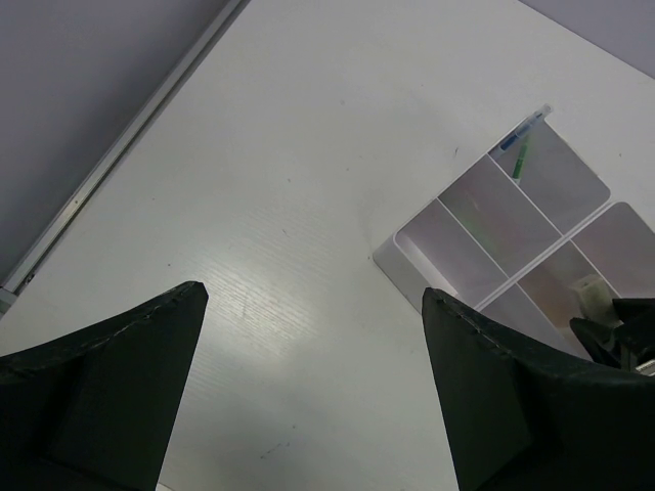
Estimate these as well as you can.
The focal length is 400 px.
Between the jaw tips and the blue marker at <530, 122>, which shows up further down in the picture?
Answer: The jaw tips are further down in the picture.
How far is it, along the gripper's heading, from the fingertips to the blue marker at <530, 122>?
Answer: Something like 20.2 centimetres.
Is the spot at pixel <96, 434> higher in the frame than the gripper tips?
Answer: No.
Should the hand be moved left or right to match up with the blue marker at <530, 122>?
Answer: Right!
